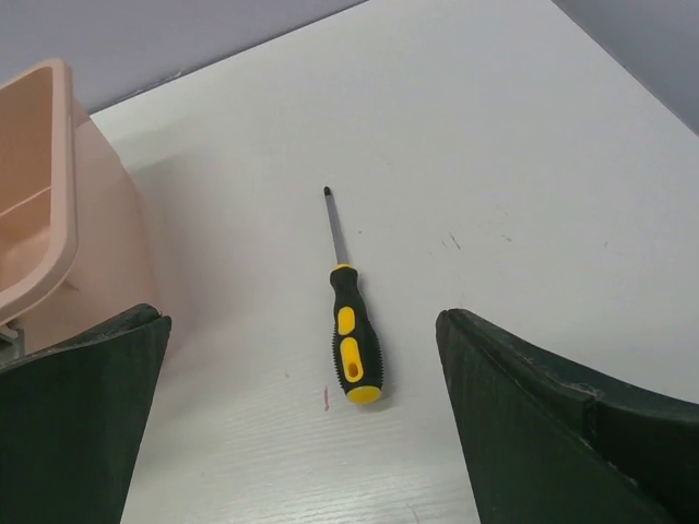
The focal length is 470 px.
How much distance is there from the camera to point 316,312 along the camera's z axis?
1.132 feet

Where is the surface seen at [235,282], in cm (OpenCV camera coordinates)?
(-9.4, 1.7, 38.0)

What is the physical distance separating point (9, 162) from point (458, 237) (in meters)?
0.426

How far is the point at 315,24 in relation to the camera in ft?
1.920

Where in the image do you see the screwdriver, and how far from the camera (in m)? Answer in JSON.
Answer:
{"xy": [350, 321], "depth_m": 0.303}

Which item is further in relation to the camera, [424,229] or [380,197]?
[380,197]

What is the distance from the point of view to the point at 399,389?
29.9 centimetres

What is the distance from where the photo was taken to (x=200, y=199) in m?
0.452

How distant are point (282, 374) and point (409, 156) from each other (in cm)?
21.4

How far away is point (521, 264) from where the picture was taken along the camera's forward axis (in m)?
0.327

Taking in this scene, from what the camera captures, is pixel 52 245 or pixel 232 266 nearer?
pixel 52 245

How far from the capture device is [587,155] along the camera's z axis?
0.365m

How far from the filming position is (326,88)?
50.0 cm

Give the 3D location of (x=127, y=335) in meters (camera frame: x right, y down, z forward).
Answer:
(-0.056, 0.019, 0.115)

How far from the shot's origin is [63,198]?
0.268 m

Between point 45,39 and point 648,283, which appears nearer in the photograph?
point 648,283

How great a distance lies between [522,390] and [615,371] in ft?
0.709
